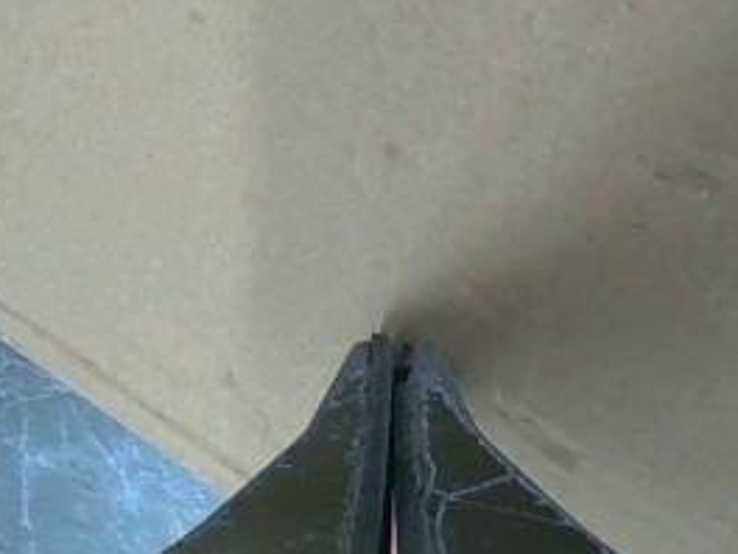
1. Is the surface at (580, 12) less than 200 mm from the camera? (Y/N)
Y
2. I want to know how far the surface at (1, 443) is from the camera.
264 mm
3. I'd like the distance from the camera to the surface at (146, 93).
144 mm
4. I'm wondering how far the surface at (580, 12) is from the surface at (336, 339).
55 mm
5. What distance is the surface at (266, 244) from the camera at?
147 mm
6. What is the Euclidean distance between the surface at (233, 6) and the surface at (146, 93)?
18 mm
